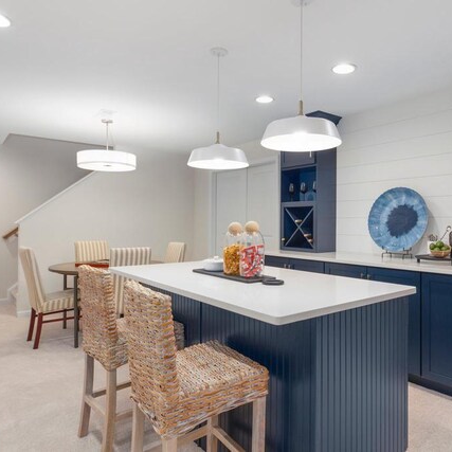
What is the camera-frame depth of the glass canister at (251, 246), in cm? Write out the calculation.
Opposite edges: (252, 221), (251, 277)
Physical span parallel to the image plane ≈ 33.3 cm
Span in the image = √((252 - 251)² + (277 - 221)²) = 56 px
Focal length ≈ 380 px
Distance = focal length · physical span / span in the image = 380 · 33.3 / 56 = 226.0 cm
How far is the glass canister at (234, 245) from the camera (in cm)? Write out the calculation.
Opposite edges: (234, 221), (230, 275)
Physical span parallel to the image plane ≈ 32.4 cm
Span in the image = √((234 - 230)² + (275 - 221)²) = 54 px
Distance = focal length · physical span / span in the image = 380 · 32.4 / 54 = 228.0 cm
